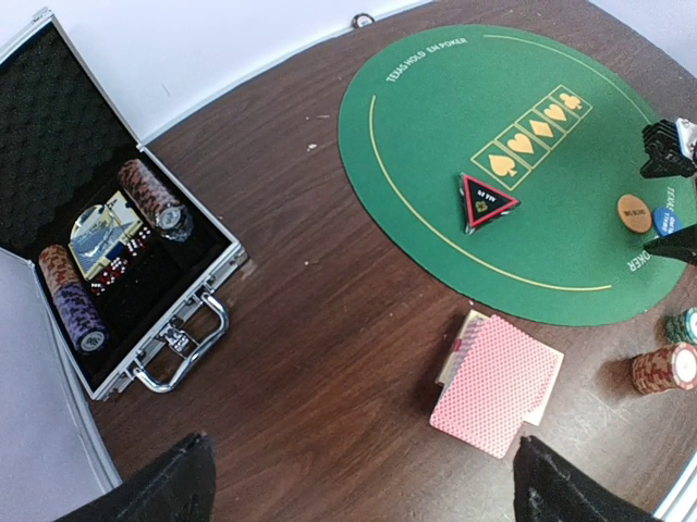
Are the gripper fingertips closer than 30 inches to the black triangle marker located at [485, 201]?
yes
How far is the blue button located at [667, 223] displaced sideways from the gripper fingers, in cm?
right: 36.1 centimeters
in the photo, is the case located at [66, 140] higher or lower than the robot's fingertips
higher
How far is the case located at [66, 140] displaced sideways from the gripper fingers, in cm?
left: 30.6 centimeters
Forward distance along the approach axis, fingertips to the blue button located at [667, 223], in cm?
26.0 centimeters
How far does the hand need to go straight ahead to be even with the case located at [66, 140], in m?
0.247 meters
